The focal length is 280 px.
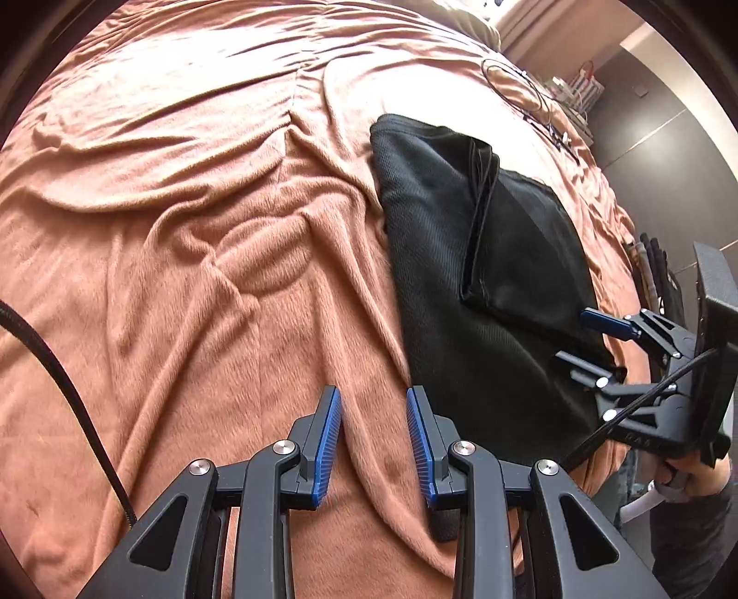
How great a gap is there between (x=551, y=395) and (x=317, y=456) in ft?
0.502

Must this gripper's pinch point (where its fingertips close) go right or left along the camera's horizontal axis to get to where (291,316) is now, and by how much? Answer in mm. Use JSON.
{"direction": "left", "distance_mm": 38}

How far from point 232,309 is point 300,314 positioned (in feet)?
0.111

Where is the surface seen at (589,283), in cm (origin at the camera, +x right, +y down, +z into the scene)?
(23.8, -3.9, 23.7)

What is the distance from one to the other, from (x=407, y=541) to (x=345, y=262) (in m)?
0.152

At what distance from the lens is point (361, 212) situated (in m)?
0.161

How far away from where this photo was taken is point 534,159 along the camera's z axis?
0.322 m

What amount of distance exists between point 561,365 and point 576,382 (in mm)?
22

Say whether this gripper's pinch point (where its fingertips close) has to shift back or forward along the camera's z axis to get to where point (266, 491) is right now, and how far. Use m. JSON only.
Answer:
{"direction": "back", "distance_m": 0.072}

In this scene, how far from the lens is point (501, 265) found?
0.552ft

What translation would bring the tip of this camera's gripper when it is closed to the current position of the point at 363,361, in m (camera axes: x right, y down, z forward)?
(-0.003, -0.014, 0.008)

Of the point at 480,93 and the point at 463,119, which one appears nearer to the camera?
the point at 463,119

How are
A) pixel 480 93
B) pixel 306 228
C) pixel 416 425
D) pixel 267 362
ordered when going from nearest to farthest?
pixel 416 425 → pixel 267 362 → pixel 306 228 → pixel 480 93

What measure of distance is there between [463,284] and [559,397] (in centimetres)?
10.1

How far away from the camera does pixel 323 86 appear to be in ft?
0.683

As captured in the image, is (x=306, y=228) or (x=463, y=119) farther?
(x=463, y=119)

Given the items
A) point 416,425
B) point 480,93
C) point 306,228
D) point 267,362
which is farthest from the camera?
point 480,93

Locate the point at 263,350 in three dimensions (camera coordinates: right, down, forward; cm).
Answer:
(-5.0, 1.5, 12.5)

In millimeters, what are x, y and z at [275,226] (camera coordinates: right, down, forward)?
(-50, -50, 140)

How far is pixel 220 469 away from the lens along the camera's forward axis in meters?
0.068

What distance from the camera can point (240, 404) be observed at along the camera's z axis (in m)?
0.113

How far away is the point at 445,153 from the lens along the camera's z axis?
0.619 ft

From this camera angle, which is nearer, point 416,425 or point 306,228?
point 416,425

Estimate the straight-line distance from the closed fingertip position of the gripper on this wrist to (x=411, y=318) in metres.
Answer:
0.045

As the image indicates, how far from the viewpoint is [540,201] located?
0.243m

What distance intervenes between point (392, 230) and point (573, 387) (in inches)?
6.69

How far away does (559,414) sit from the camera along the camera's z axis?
5.91 inches
